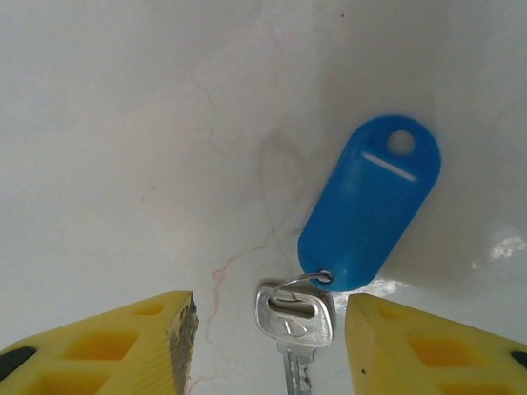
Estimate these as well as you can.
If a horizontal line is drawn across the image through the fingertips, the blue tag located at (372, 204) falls above it.
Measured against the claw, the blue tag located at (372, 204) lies right.
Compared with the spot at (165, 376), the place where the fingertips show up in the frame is higher.
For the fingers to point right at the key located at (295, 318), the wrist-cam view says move down.
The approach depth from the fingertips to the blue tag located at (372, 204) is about 1cm.
